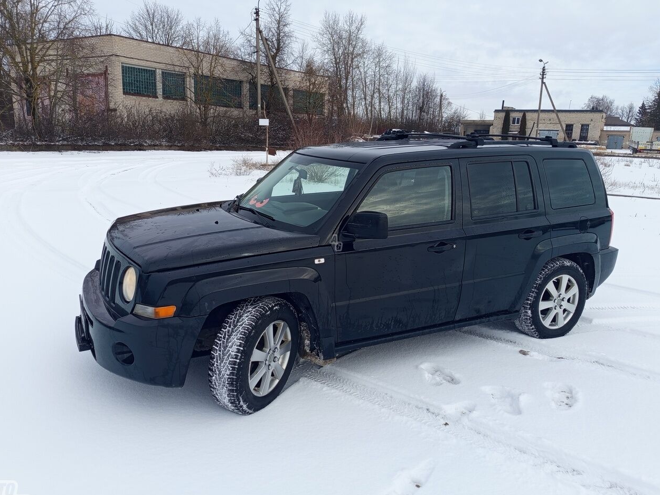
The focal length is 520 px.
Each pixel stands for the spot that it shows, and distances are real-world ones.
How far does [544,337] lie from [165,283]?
11.5 feet

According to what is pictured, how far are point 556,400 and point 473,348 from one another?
3.23 feet

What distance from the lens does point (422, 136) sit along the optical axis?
5.40 m

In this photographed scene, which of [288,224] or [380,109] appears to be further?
[380,109]

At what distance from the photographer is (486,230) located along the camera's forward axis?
4.26 metres

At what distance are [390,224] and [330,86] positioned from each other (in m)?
39.2

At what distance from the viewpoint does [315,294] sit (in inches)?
139

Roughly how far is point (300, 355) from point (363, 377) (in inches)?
21.8

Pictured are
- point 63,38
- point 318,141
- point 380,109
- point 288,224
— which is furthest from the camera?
point 380,109

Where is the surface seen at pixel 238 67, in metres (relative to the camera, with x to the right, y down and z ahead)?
(-8.38, -16.46, 47.55)

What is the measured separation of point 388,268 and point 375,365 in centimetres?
90

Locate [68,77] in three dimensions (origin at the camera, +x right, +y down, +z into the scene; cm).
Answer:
(-1540, -1003, 3071)

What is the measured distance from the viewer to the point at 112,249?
374cm

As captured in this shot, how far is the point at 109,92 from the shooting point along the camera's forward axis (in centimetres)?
3982

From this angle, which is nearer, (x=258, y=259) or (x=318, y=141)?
(x=258, y=259)

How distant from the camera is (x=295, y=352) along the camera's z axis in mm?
3643

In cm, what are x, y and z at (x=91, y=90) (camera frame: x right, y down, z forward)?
(-1593, -1050, 3485)

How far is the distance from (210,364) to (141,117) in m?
35.5

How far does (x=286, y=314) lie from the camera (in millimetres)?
3492

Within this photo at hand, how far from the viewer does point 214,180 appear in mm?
15401

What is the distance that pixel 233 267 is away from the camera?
3.28 meters

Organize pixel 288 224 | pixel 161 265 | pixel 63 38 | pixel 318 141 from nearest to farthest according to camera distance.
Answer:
1. pixel 161 265
2. pixel 288 224
3. pixel 318 141
4. pixel 63 38

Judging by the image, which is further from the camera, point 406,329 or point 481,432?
point 406,329
